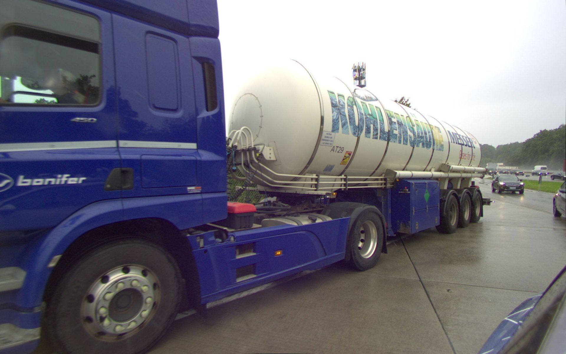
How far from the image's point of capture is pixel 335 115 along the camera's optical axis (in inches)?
175

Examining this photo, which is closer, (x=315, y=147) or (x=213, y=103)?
(x=213, y=103)

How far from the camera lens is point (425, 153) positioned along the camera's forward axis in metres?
7.00

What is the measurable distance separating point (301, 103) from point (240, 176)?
5.89ft

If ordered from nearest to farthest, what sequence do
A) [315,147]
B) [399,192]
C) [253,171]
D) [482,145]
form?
1. [253,171]
2. [315,147]
3. [399,192]
4. [482,145]

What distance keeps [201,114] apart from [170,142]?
47cm

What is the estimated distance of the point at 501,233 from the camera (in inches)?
297

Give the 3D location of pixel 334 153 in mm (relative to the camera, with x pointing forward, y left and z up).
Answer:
(4696, -890, 306)

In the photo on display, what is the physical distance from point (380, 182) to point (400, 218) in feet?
2.90

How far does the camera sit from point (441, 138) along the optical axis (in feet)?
25.0

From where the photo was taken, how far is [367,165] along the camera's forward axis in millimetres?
5542

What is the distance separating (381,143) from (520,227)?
6232mm

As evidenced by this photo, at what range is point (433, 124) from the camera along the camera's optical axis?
749cm

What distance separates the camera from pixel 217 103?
2.98 metres

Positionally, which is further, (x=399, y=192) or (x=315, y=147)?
(x=399, y=192)

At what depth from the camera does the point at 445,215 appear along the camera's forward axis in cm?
736

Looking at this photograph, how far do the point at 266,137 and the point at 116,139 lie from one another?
2381mm

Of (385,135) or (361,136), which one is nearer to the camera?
(361,136)

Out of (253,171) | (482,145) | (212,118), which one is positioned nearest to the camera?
(212,118)

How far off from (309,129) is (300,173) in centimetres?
74

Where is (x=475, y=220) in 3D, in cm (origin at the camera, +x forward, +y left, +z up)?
(968, -649, -150)

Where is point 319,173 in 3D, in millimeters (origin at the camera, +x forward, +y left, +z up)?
(4607, -636, 7)

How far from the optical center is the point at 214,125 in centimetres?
290
